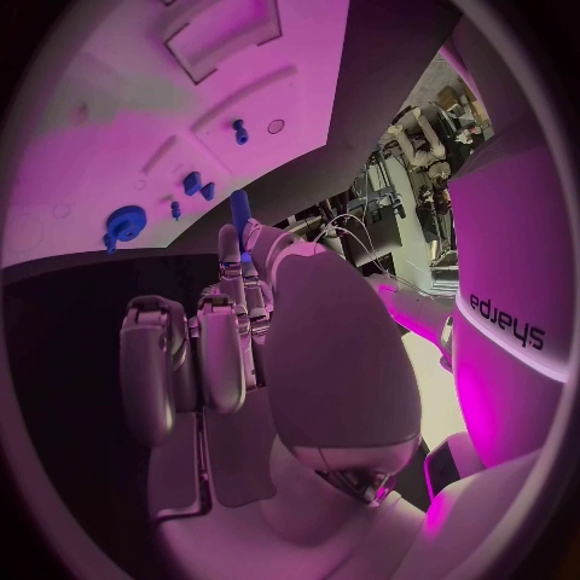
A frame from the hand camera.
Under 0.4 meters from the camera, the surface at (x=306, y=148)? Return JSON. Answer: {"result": true}
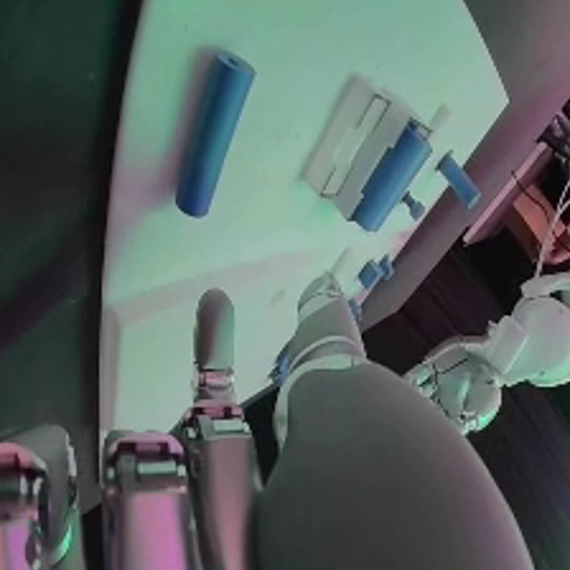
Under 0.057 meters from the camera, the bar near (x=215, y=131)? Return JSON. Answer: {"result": false}
